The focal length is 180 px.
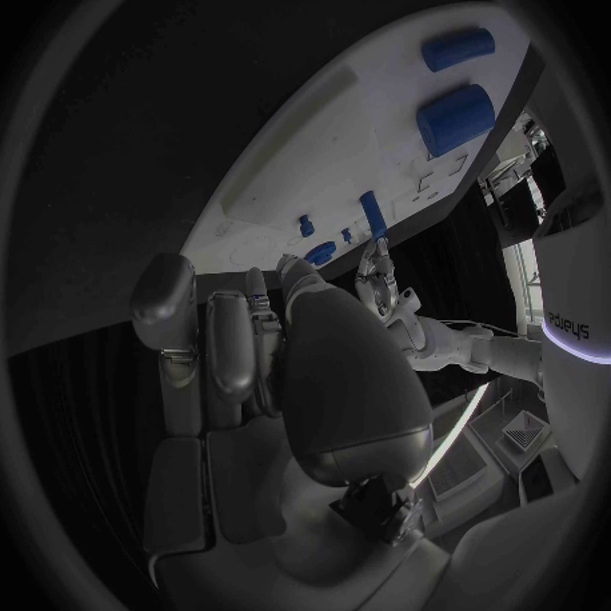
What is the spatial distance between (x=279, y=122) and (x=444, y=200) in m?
0.480

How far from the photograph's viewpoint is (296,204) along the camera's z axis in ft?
0.465

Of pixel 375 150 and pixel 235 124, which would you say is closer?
pixel 235 124

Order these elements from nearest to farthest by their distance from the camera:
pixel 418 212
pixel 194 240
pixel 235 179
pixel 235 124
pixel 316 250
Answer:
pixel 235 124
pixel 235 179
pixel 194 240
pixel 316 250
pixel 418 212

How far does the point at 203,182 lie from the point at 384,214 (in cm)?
28.0

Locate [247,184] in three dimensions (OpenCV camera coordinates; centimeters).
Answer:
(-3.6, -6.1, 9.9)

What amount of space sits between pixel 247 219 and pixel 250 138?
5.1cm

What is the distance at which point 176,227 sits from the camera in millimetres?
121

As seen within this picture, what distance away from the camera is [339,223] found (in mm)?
217

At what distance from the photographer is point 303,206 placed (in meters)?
0.148

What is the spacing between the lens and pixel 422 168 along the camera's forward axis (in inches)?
6.00

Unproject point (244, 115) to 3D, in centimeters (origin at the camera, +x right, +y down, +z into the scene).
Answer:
(-3.3, -8.5, 7.4)

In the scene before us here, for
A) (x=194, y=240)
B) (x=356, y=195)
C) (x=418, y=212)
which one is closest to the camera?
(x=194, y=240)

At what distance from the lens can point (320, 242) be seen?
0.983ft

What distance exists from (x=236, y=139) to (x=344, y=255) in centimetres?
43.4

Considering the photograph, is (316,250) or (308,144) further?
(316,250)

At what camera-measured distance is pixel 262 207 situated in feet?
0.407

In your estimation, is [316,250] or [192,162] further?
[316,250]

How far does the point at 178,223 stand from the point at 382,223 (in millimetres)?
191

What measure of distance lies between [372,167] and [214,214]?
0.136m

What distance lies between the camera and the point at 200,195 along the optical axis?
4.29 inches

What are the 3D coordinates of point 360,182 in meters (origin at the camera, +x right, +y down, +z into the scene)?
(0.052, -0.091, 0.146)

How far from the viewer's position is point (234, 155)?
0.095m
